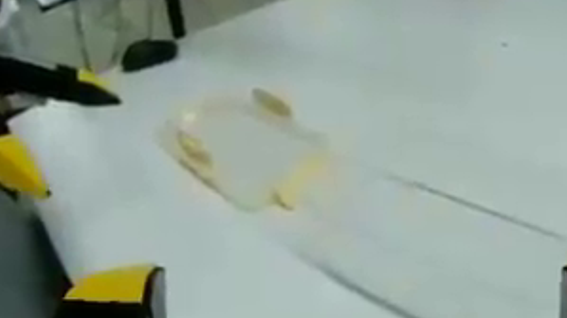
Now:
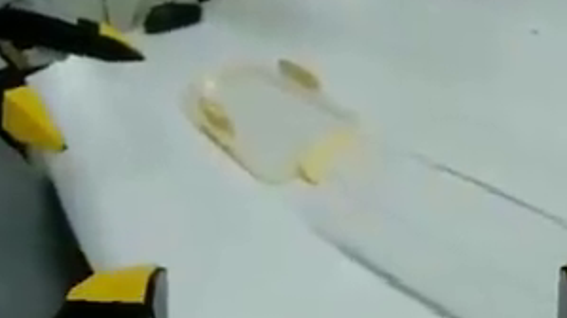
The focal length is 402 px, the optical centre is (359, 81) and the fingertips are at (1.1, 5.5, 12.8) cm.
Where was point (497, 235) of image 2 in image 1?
[475, 247]
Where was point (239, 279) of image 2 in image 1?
[224, 303]
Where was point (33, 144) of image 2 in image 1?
[19, 190]
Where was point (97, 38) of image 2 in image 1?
[76, 84]
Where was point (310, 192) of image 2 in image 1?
[286, 217]
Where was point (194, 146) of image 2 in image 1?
[174, 180]
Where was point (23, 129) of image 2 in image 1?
[9, 176]
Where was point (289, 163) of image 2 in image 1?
[265, 190]
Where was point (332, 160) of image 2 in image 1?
[306, 185]
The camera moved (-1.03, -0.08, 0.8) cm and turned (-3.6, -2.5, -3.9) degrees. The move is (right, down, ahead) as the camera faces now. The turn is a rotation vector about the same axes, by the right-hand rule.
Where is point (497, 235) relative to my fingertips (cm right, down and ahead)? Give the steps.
Match in image 1: (475, 247)
Lens distortion: too large to triangulate
Estimated depth ≈ 25.2 cm
Right of the camera ≈ 9.6 cm
Down from the camera ≈ 10.7 cm
From the fingertips = (right, down, depth) − fingertips = (9.6, 10.7, 25.2) − (1.1, 5.5, 12.8) = (8.5, 5.2, 12.4) cm
Is that point where the fingertips would close? no
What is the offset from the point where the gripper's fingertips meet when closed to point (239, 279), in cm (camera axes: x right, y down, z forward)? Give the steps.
Match in image 1: (224, 303)
Lens distortion: too large to triangulate
Estimated depth ≈ 22.3 cm
Right of the camera ≈ -7.5 cm
Down from the camera ≈ 12.4 cm
From the fingertips = (right, down, depth) − fingertips = (-7.5, 12.4, 22.3) − (1.1, 5.5, 12.8) = (-8.6, 6.9, 9.5) cm
Is that point where the fingertips would close? no
